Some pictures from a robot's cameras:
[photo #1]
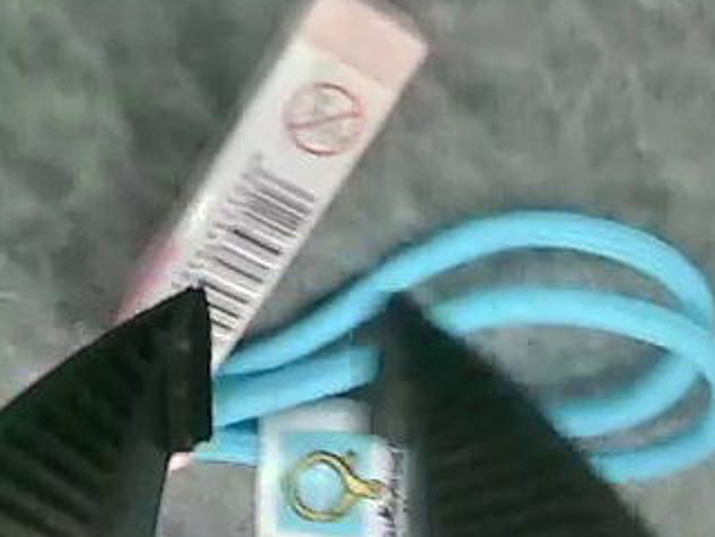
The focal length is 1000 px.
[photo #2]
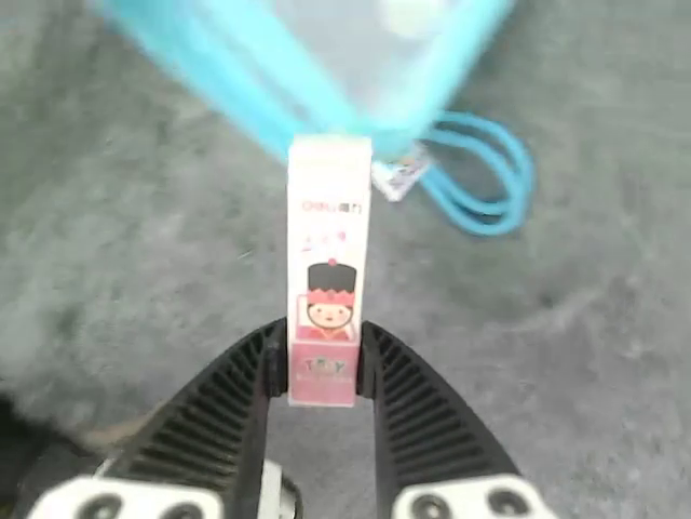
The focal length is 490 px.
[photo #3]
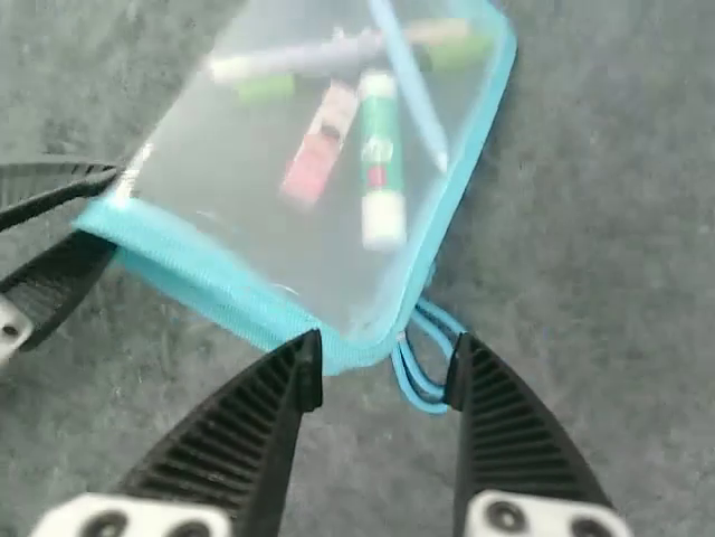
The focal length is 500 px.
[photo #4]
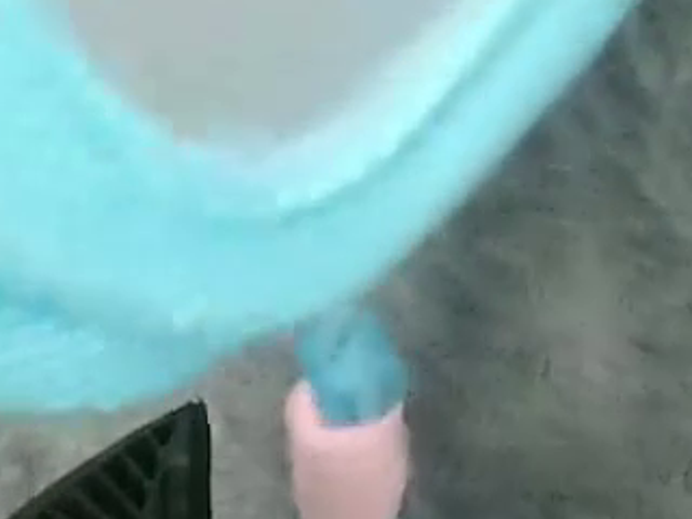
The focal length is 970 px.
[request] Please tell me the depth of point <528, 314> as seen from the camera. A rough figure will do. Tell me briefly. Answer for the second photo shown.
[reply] Maybe 25 centimeters.
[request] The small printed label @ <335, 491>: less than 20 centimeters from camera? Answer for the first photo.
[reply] Yes
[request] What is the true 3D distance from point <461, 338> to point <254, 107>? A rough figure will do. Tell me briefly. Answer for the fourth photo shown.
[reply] Looks like 5 centimeters.
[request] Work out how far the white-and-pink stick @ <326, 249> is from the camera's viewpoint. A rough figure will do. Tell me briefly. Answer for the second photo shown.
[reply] About 11 centimeters from the camera.
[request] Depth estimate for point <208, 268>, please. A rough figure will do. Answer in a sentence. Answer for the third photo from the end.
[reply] It's about 23 centimeters away.
